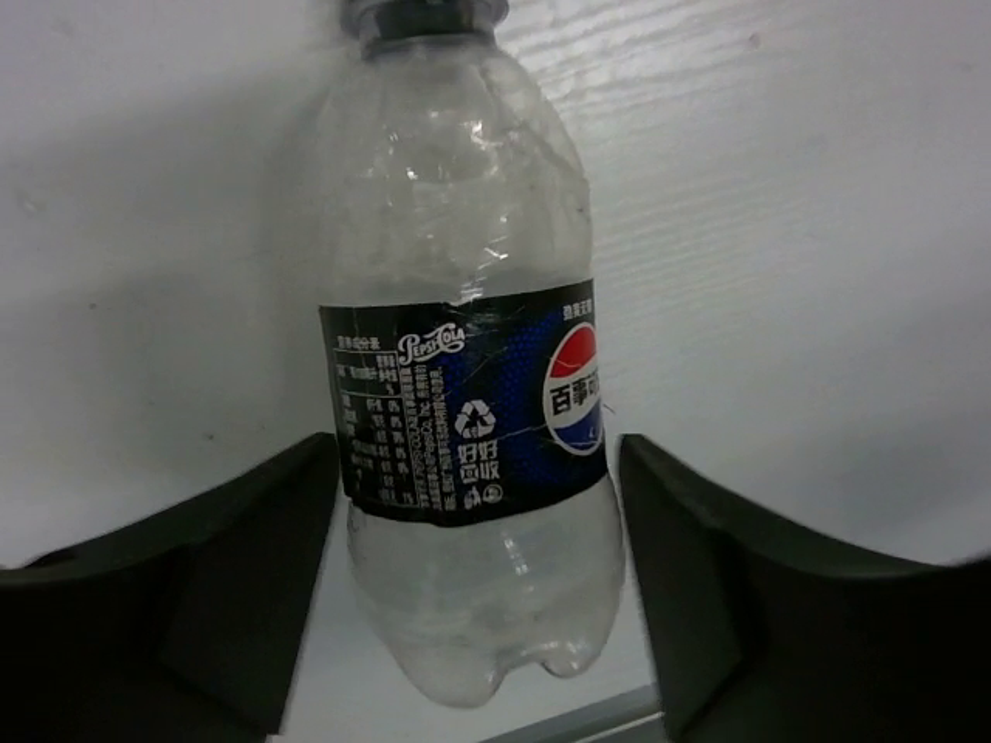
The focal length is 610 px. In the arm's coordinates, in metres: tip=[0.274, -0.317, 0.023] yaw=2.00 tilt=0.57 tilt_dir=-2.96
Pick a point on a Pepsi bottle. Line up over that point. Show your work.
Pepsi bottle: at (459, 301)
Where the gripper would land: (475, 446)
Offset right in the image ≈ -0.006 m
Offset up in the image ≈ 0.043 m
Image right, in the arm's axes = (cos(yaw), sin(yaw)) = (cos(2.00), sin(2.00)) = (-0.416, 0.909)
Image up, in the arm's axes = (-sin(yaw), cos(yaw)) = (-0.909, -0.416)
Move = offset right × image right + offset up × image up = -0.006 × (-0.416, 0.909) + 0.043 × (-0.909, -0.416) = (-0.037, -0.023) m
New position = tip + move = (0.274, -0.317) + (-0.037, -0.023) = (0.237, -0.340) m
Distance to move = √((-0.037)² + (-0.023)²) = 0.044 m
Already lined up (within 0.02 m)? 0.044 ≥ 0.02, so no
